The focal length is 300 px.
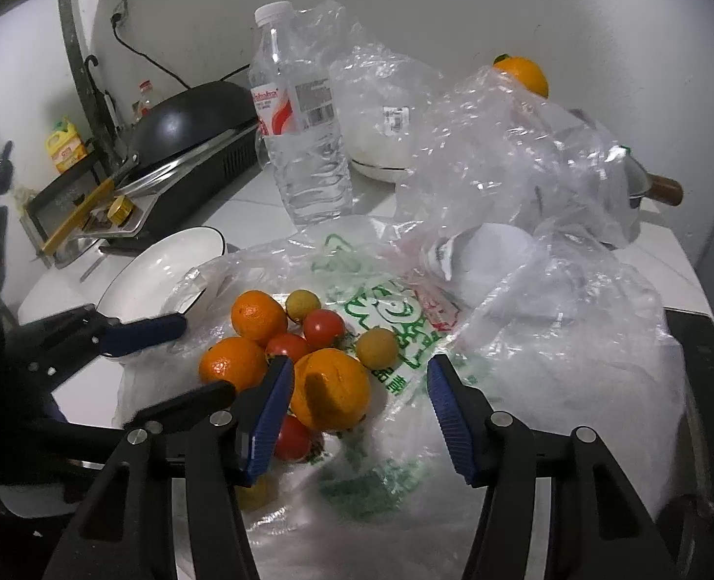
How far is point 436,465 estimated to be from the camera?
131 millimetres

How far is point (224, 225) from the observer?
360mm

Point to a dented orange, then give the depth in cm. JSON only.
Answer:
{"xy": [333, 389], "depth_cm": 13.6}

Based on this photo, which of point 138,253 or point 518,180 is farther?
point 138,253

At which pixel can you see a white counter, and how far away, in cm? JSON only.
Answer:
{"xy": [247, 206], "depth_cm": 38.4}

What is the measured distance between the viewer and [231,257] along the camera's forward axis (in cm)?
20.5

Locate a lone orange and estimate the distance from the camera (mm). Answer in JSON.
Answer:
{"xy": [523, 74], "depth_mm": 278}

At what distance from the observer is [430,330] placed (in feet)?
0.611

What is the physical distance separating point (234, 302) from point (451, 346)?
14.3 cm

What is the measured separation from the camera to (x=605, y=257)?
0.391ft

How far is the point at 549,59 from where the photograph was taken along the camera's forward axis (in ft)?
1.000

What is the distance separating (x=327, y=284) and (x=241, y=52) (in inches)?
24.59

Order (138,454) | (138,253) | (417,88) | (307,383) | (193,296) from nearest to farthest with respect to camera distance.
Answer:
1. (138,454)
2. (307,383)
3. (193,296)
4. (417,88)
5. (138,253)

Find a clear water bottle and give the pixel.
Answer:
(304,128)

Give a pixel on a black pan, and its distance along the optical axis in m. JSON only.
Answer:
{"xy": [194, 118], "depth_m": 0.385}

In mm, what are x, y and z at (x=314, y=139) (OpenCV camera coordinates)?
(-35, -122, 222)

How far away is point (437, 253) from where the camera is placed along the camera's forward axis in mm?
159

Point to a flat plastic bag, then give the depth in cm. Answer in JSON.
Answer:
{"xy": [404, 333], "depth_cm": 19.6}

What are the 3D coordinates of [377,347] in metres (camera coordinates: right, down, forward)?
(0.012, 0.033, 0.169)

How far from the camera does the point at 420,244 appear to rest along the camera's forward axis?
0.170 meters

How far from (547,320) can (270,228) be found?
0.288 meters

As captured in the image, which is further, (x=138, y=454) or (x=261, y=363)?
(x=261, y=363)

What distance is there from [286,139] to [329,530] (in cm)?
26.9
